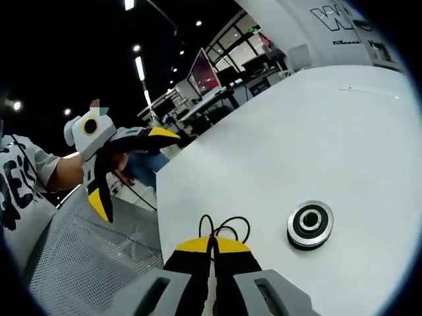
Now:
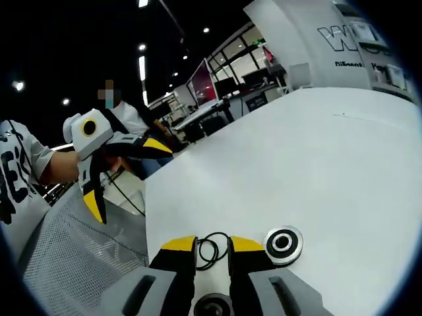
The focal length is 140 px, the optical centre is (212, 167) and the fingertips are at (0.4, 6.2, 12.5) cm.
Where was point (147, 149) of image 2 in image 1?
[153, 138]
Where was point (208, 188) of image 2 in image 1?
[220, 173]
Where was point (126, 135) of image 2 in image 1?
[130, 129]
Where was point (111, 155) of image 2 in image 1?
[116, 151]
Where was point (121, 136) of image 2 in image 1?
[125, 131]
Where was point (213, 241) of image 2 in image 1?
[231, 226]
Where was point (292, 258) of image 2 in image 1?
[322, 238]
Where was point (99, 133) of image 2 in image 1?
[101, 130]
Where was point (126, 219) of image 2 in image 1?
[136, 215]
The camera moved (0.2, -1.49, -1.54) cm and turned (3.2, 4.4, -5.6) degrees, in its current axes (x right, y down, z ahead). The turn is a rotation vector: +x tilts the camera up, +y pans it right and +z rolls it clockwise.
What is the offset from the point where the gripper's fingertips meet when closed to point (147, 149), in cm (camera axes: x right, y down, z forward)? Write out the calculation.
In image 1: (153, 138)
Lens distortion: too large to triangulate
Depth by eye ≈ 18.8 cm
Right of the camera ≈ -9.5 cm
Down from the camera ≈ -2.6 cm
Offset = (right, down, depth) − fingertips = (-9.5, -2.6, 18.8) − (0.4, 6.2, 12.5) = (-9.9, -8.8, 6.3) cm
If I closed now, would that point be between the fingertips? no
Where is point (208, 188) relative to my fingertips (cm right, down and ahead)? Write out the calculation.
In image 1: (220, 173)
Lens distortion: small
Without the rotation = (220, 173) rotated by (-3.2, -4.4, 5.6) degrees = (208, 181)
Disparity in y = 181 − 188 = -7 px, too small to triangulate
Depth by eye ≈ 27.5 cm
Right of the camera = (x − centre x) × depth / focal length = (208 − 212) × 27.5 / 140 = -0.8 cm
Down from the camera = (y − centre y) × depth / focal length = (188 − 167) × 27.5 / 140 = 4.1 cm
Offset = (right, down, depth) − fingertips = (-0.8, 4.1, 27.5) − (0.4, 6.2, 12.5) = (-1.2, -2.1, 15.0) cm
If I closed now, would that point be between the fingertips? no
